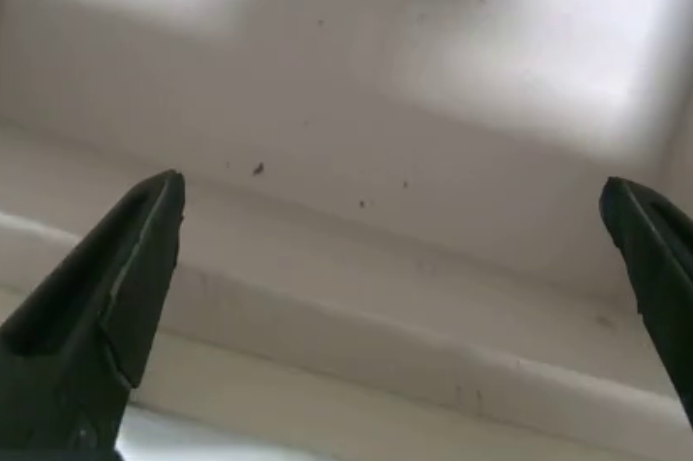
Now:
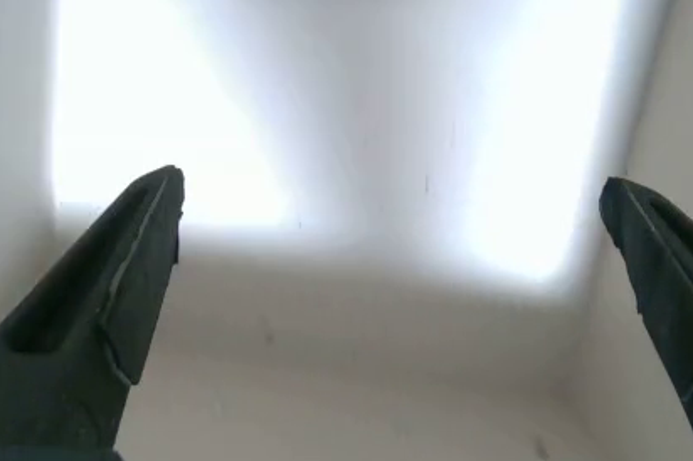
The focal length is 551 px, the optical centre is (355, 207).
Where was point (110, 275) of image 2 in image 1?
on the gripper
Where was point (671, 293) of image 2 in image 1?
on the gripper
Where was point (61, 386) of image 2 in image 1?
on the gripper
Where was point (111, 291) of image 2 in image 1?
on the gripper
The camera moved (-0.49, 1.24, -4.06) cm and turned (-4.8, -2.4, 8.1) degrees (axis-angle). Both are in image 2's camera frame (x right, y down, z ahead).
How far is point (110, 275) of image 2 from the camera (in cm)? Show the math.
Match in image 1: it moves with the camera, so can't triangulate
Depth ≈ 9.0 cm
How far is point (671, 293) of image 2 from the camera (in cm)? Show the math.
Match in image 1: it moves with the camera, so can't triangulate
Depth ≈ 9.6 cm
